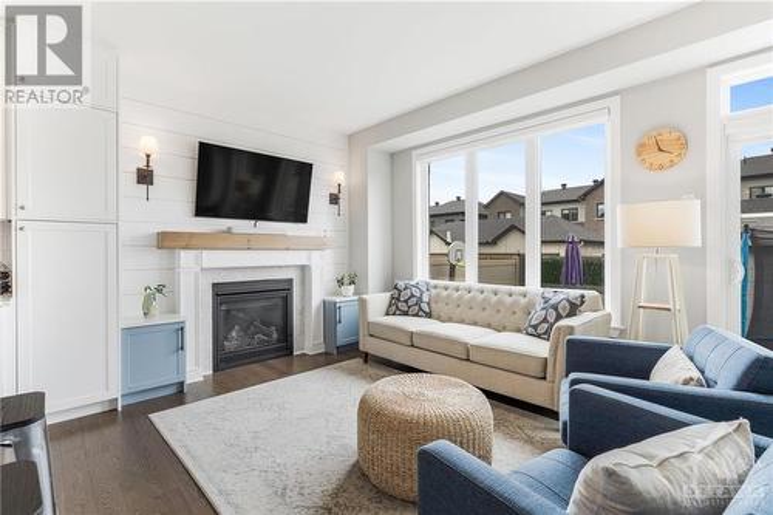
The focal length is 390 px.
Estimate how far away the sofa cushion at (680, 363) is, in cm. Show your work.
Opposite edges: (649, 378), (704, 379)
Real span ≈ 25.7 cm
Apparent span = √((704 − 649)² + (379 − 378)²) = 55 px
Depth = focal length × real span ÷ apparent span = 390 × 25.7 ÷ 55 = 182.2 cm
